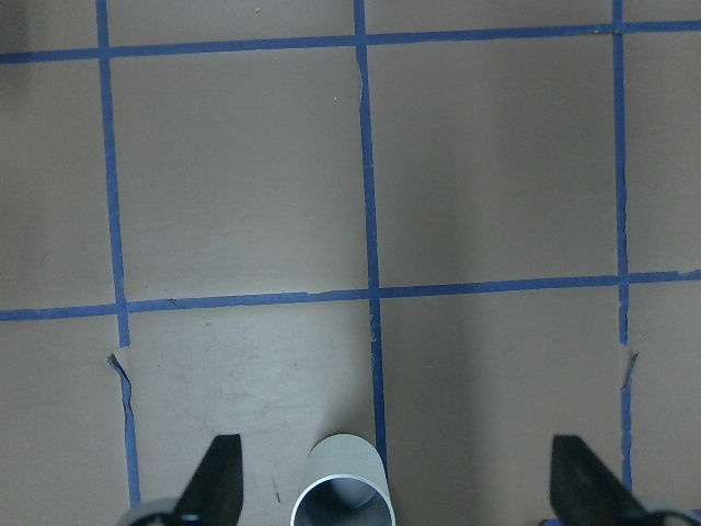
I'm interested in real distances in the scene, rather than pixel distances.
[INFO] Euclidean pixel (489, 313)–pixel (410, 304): 76 mm
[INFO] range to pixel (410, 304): 483 mm
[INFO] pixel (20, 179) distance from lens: 471 mm
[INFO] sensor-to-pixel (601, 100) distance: 477 mm
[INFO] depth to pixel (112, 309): 479 mm
